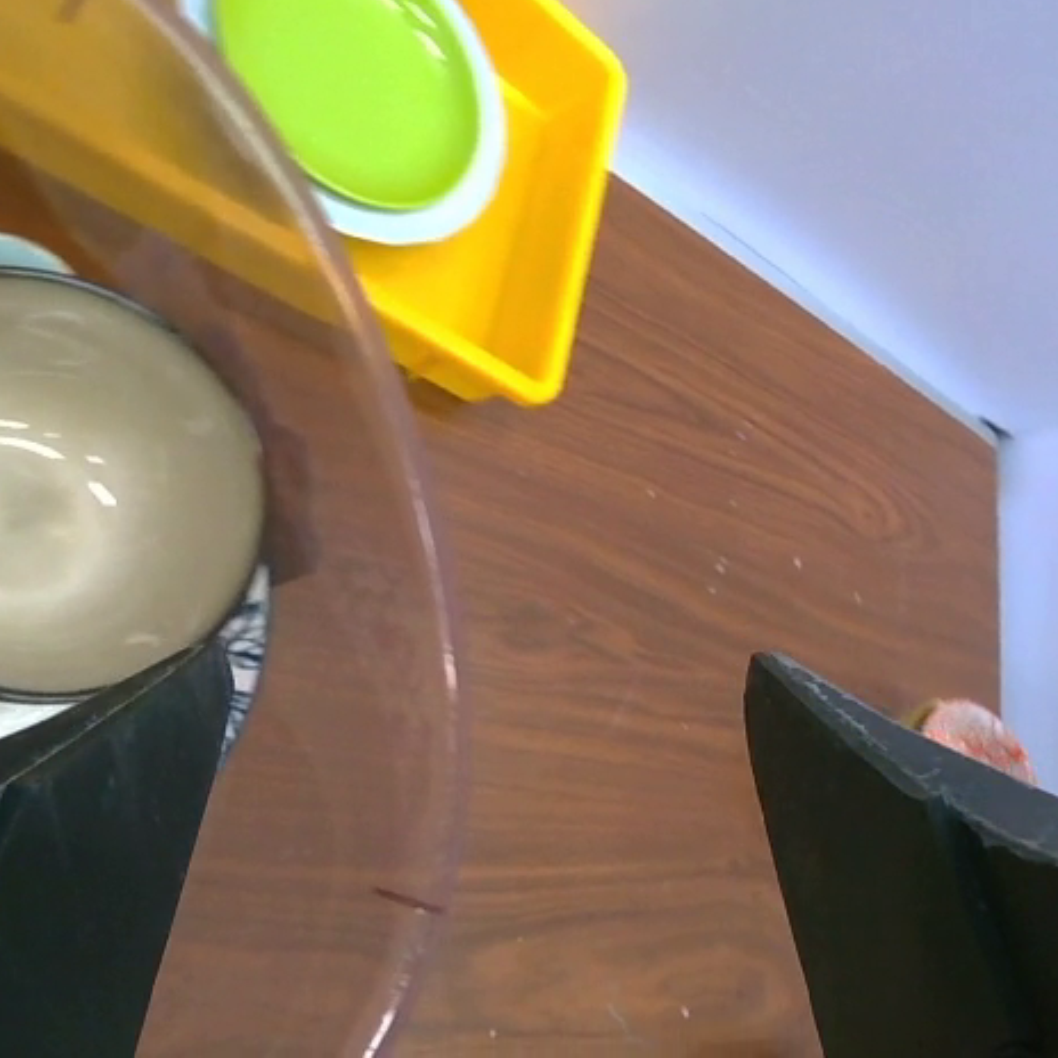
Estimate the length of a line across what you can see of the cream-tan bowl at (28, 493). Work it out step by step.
Physical size ≈ 12.4 cm
Edge pixels: (25, 272), (25, 698)
Apparent size = 698 − 272 = 426 px
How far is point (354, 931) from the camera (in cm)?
28.5
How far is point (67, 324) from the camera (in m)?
0.28
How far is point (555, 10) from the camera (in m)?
0.51
